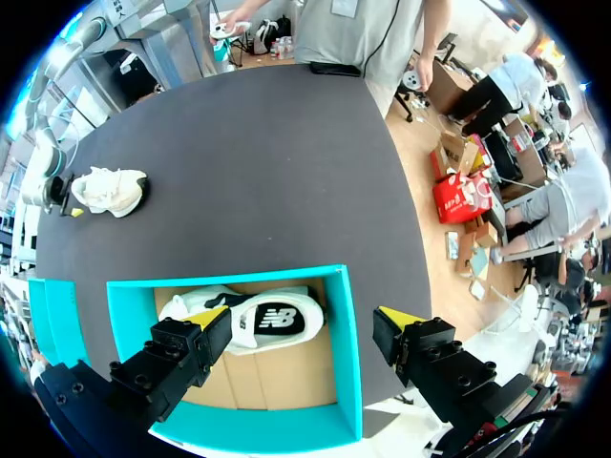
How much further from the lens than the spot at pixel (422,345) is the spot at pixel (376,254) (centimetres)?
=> 32.4 centimeters
